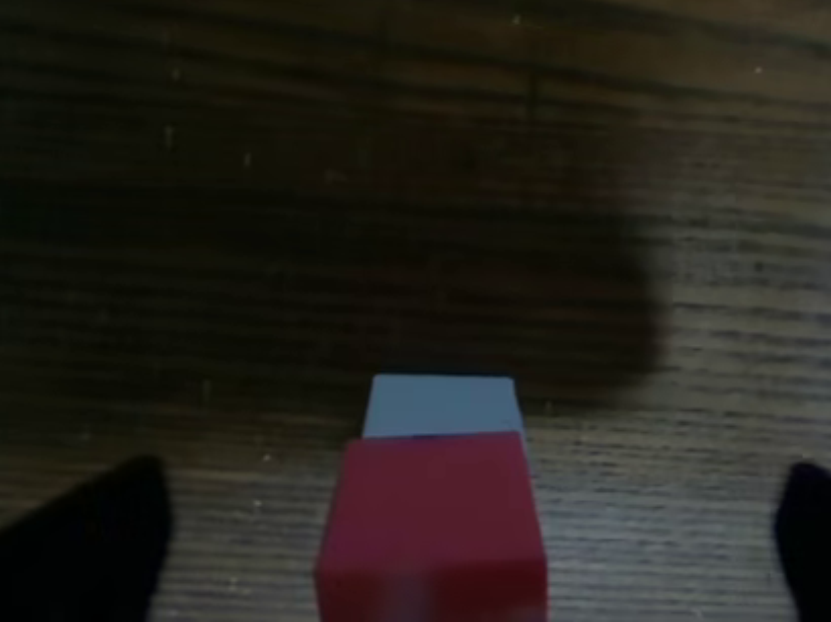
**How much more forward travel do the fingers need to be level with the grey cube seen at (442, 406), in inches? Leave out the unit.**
0.7

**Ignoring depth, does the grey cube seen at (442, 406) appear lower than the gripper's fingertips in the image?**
Nope.

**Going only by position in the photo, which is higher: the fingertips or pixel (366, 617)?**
The fingertips.

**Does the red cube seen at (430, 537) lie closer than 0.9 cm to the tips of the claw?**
Nope.

